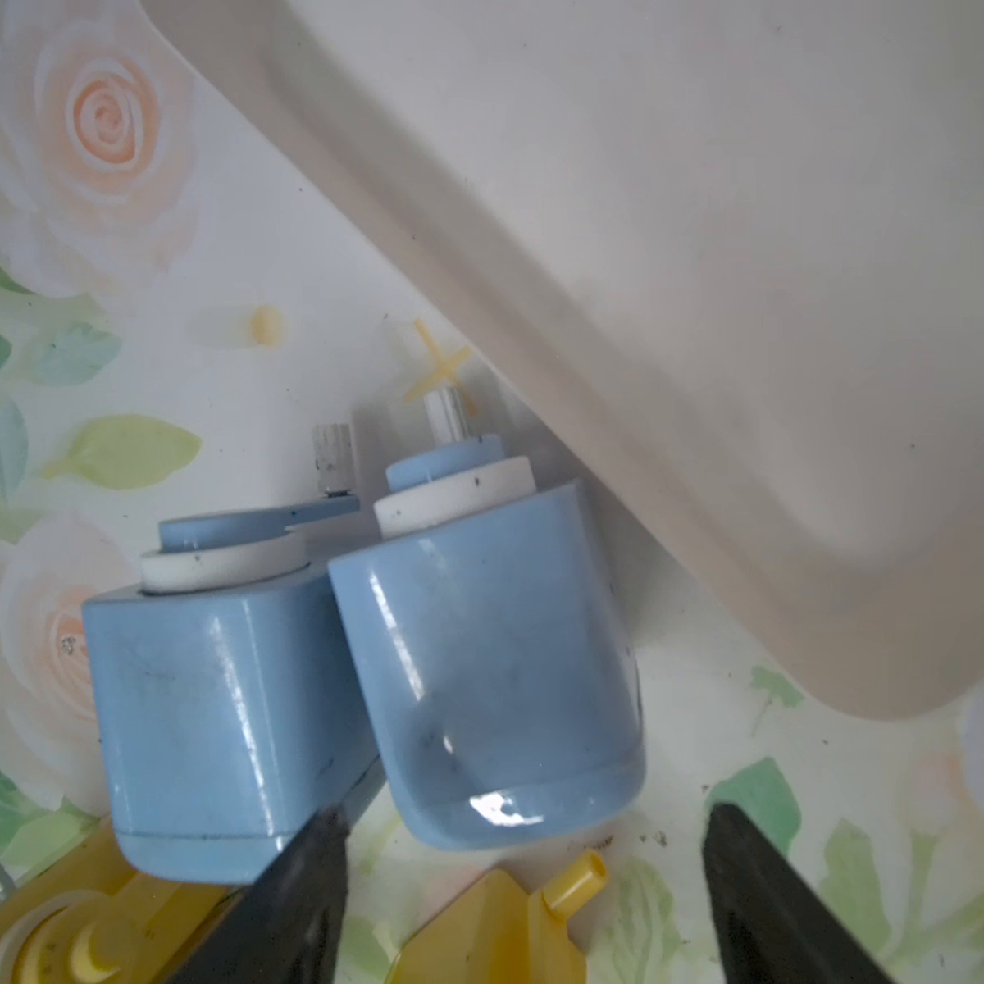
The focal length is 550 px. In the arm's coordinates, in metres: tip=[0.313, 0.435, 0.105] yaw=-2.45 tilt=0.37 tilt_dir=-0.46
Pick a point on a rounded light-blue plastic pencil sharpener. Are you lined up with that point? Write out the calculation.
Rounded light-blue plastic pencil sharpener: pixel (487, 665)
Where the gripper would land: (540, 779)
Error right in the image: about -0.010 m
Error up in the image: about 0.020 m
Image right, in the arm's axes = (cos(yaw), sin(yaw)) = (cos(-2.45), sin(-2.45)) = (-0.770, -0.638)
Image up, in the arm's axes = (-sin(yaw), cos(yaw)) = (0.638, -0.770)
Move = error right * image right + error up * image up = -0.010 * (-0.770, -0.638) + 0.020 * (0.638, -0.770) = (0.020, -0.009) m
New position = tip + move = (0.313, 0.435) + (0.020, -0.009) = (0.333, 0.426) m
Length of the move = sqrt(0.020^2 + (-0.009)^2) = 0.022 m
Lined up (within 0.02 m)? 0.022 >= 0.02, so no
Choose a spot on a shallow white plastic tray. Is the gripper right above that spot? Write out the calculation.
Shallow white plastic tray: pixel (862, 342)
Where the gripper would land: (540, 779)
Error right in the image: about 0.081 m
Error up in the image: about 0.089 m
Image right, in the arm's axes = (cos(yaw), sin(yaw)) = (cos(-2.45), sin(-2.45)) = (-0.770, -0.638)
Image up, in the arm's axes = (-sin(yaw), cos(yaw)) = (0.638, -0.770)
Move = error right * image right + error up * image up = 0.081 * (-0.770, -0.638) + 0.089 * (0.638, -0.770) = (-0.006, -0.120) m
New position = tip + move = (0.313, 0.435) + (-0.006, -0.120) = (0.307, 0.315) m
Length of the move = sqrt((-0.006)^2 + (-0.120)^2) = 0.120 m
Lined up (within 0.02 m)? 0.120 >= 0.02, so no
